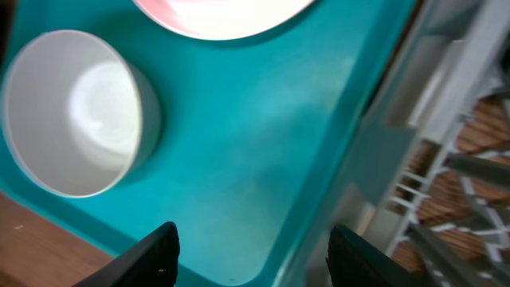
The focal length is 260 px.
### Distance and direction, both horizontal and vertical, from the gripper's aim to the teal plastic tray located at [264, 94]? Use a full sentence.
In the plane at right angles to the fingers, the tool must move to align with the teal plastic tray located at [264, 94] by 0.9 cm right and 2.1 cm up.

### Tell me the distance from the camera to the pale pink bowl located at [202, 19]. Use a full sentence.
Seen from the camera, the pale pink bowl located at [202, 19] lies at a depth of 20.0 cm.

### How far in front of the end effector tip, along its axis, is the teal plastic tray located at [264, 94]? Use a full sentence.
Along where the gripper points, the separation between its tips and the teal plastic tray located at [264, 94] is 12.8 cm.

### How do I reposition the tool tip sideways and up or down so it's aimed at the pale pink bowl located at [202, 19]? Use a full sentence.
To face the pale pink bowl located at [202, 19] head-on, the hand should translate 4.0 cm left and 7.5 cm up.

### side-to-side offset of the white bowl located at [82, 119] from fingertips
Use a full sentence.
The off-center distance of the white bowl located at [82, 119] from the gripper centerline is 15.7 cm left.

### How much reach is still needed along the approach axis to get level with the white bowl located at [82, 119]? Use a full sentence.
Along the tool axis, the white bowl located at [82, 119] sits beyond the tool tip by 15.0 cm.

